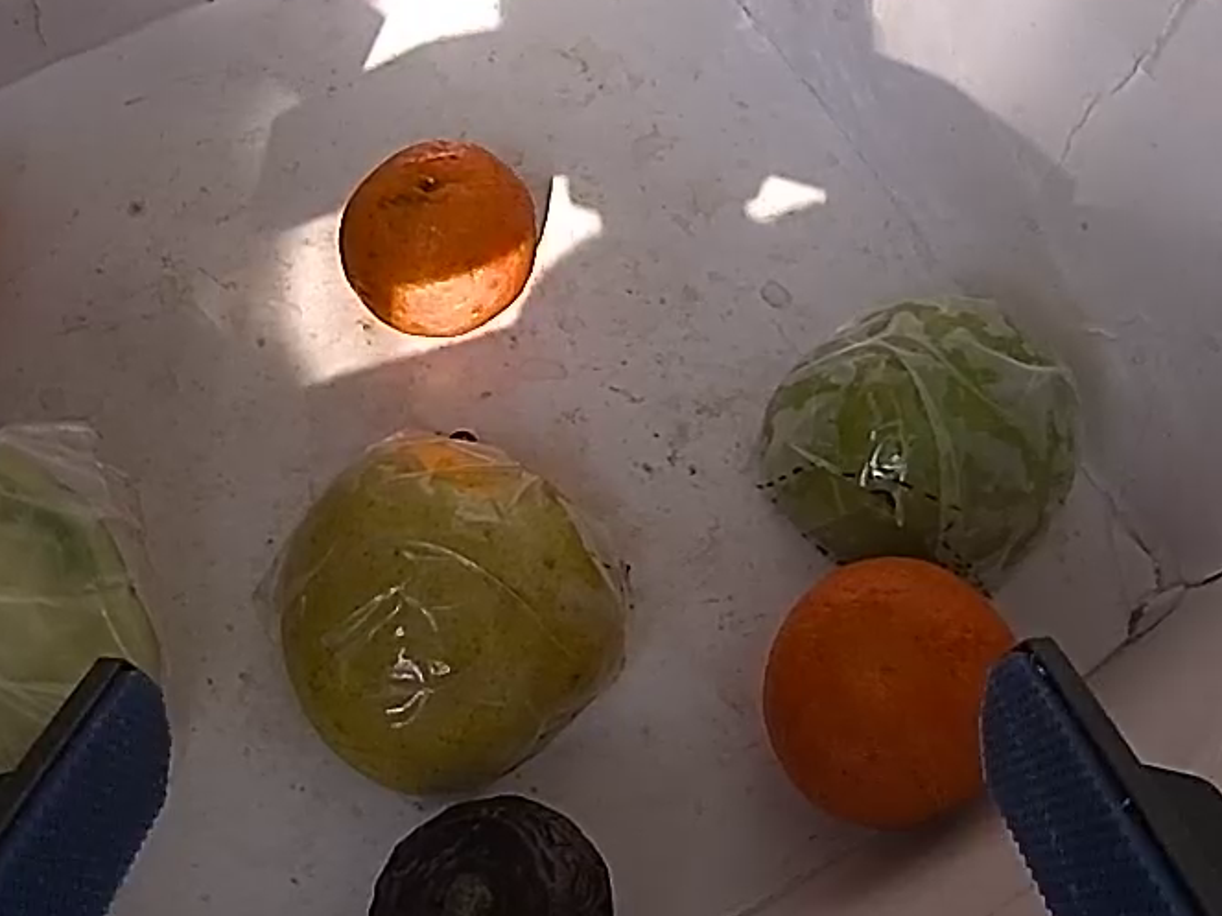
Report the depth value at the yellow-green fruit at (445, 598). Report lengths in centimeters. -> Estimated at 17.8 centimetres.
Is the yellow-green fruit at (445, 598)'s width under 3.5 centimetres? Reply YES or NO. -> NO
How far do you reckon the orange at (885, 657) is from the small dark fruit at (496, 898) (centimeters)? -> 7.1 centimetres
